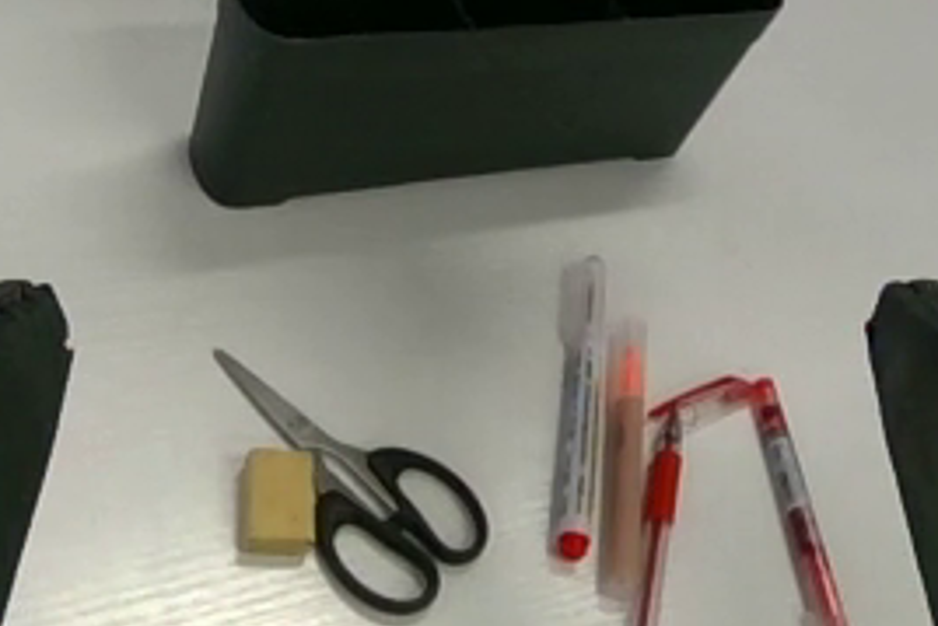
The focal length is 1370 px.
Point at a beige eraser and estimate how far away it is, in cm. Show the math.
Location: (278, 477)
Opposite edges: (276, 452), (276, 554)
Span in the image = 554 - 452 = 102 px
Real span ≈ 3.3 cm
Distance = focal length × real span / span in the image = 1370 × 3.3 / 102 = 44.3 cm
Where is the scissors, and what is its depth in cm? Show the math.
Location: (362, 494)
Opposite edges: (217, 349), (439, 572)
Span in the image = √((439 - 217)² + (572 - 349)²) = 315 px
Real span ≈ 11.0 cm
Distance = focal length × real span / span in the image = 1370 × 11.0 / 315 = 47.8 cm
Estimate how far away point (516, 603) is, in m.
0.460
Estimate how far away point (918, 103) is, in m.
0.732
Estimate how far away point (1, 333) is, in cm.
13.4
